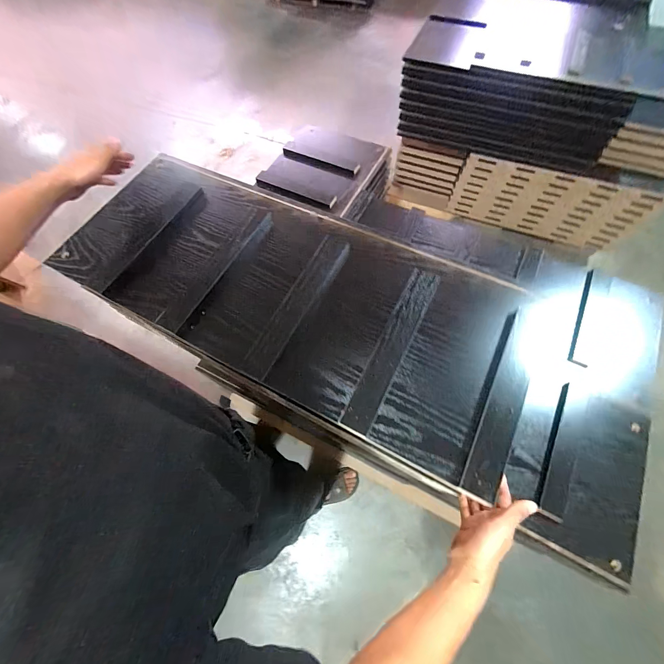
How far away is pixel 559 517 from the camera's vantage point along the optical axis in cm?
60.2

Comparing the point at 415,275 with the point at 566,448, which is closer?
the point at 415,275

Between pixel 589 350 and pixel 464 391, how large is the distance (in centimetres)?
52.2

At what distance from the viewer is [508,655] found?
105.6 cm

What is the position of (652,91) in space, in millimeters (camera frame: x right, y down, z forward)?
(1166, -874, 1097)

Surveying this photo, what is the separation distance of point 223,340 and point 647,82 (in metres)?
1.745

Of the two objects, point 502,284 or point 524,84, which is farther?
point 524,84

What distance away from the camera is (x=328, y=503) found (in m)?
1.227

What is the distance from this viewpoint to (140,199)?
65.3 centimetres

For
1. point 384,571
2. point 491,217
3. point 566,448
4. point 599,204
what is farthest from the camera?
point 491,217

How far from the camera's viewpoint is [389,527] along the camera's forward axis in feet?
3.912

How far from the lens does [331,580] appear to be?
1.133 metres

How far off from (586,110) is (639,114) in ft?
0.585

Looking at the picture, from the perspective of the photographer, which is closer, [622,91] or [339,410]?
[339,410]

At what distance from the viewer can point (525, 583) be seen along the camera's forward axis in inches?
45.99

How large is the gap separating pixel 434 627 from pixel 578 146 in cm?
178.1

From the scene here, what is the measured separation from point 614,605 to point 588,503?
83.5 centimetres

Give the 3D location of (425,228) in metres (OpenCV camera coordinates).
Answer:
(0.286, -0.317, 0.921)

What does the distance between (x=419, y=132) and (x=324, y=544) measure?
1.945 metres

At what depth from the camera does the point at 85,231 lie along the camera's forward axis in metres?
0.618

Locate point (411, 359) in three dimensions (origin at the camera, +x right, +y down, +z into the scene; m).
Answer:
(0.128, 0.044, 0.482)

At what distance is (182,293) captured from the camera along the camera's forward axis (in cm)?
55.0

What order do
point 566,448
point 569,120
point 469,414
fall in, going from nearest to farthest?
point 469,414 < point 566,448 < point 569,120
